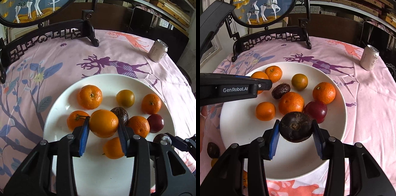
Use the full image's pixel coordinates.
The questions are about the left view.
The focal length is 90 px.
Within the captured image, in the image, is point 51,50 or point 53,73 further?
point 51,50

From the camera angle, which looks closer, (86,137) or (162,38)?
(86,137)

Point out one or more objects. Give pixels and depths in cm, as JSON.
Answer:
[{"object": "smooth red-purple fruit", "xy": [155, 123], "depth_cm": 14.2}, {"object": "wrinkled dark fruit", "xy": [120, 113], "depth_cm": 14.6}, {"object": "pink-clothed worktop", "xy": [72, 57], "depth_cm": 25.3}, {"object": "dark carved wooden stand", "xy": [42, 40], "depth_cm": 24.0}, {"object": "white plate", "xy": [54, 114], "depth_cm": 14.0}, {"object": "greenish-yellow citrus", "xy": [125, 98], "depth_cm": 16.5}]

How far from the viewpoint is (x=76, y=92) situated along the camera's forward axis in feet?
0.543

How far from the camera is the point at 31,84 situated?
7.58 inches

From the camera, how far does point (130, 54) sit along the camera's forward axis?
0.988ft

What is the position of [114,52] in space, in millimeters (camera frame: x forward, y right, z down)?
(292, 55, -158)

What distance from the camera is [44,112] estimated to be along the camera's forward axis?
0.167 metres

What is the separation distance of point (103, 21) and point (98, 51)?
0.748 meters

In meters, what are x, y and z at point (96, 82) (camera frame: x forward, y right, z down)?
(0.182, -0.003, -0.031)

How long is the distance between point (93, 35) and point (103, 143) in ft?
1.113

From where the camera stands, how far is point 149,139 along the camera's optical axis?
0.519 feet

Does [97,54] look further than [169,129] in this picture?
Yes

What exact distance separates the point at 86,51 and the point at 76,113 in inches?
8.69

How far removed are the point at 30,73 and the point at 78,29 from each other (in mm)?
238

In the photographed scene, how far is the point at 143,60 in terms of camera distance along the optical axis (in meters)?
0.294

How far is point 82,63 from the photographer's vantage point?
241mm

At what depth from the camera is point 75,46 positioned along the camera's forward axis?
0.935ft
